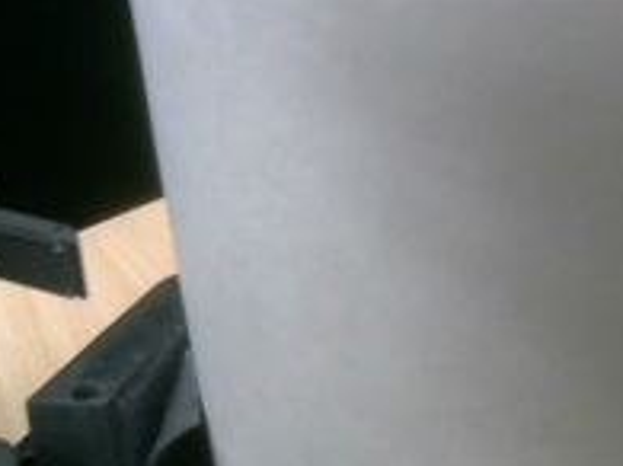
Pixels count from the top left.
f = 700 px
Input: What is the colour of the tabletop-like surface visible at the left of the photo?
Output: Light tan
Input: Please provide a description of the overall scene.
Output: A plain, pale grey surface fills most of the view from the centre to the right, close to the camera. At the left, dark gripper-like parts appear above a light surface with a wood-like look. The upper left corner of the background is almost entirely black.
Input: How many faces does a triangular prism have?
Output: Five
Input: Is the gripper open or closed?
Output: Open
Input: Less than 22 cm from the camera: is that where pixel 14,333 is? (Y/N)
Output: N
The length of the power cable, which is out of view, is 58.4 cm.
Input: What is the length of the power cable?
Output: 58.4 cm
